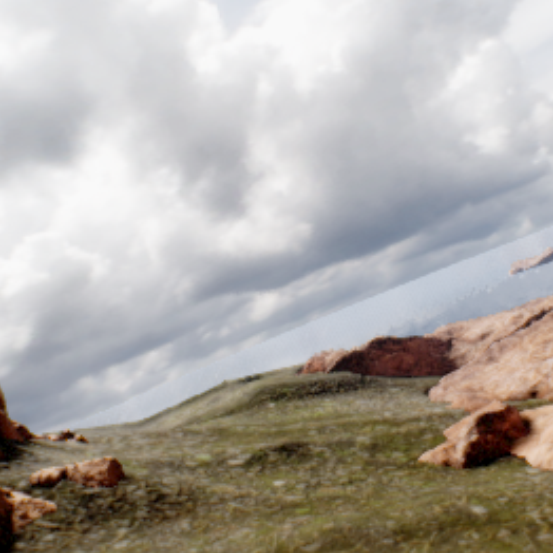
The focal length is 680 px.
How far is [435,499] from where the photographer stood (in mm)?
37300

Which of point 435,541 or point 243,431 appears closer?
point 435,541

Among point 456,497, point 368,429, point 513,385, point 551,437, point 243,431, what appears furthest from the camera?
point 513,385

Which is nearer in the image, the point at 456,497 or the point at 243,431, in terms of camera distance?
the point at 456,497

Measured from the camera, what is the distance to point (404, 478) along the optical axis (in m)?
46.4

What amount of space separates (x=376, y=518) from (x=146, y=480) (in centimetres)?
1524

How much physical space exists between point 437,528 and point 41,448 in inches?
1211

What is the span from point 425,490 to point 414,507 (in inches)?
213

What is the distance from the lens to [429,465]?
49243 mm

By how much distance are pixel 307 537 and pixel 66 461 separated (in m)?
20.6

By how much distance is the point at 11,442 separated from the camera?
1959 inches

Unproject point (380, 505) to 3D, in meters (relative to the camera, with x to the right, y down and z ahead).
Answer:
(6.13, 12.96, 38.59)

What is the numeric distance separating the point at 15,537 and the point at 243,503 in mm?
12273

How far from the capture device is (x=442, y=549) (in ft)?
101

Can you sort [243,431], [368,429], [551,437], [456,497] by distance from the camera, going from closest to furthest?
[456,497] < [551,437] < [368,429] < [243,431]

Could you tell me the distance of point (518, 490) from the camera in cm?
3772

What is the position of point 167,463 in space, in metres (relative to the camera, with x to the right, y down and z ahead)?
(-7.26, 13.03, 48.78)

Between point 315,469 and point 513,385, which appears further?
point 513,385

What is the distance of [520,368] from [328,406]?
22.7 m

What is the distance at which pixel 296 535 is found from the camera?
34522mm

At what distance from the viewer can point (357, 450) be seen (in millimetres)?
54270

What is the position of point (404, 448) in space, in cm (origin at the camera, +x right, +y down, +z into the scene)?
(1056, 1386, 5444)

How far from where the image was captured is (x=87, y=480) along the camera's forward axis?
4217 cm
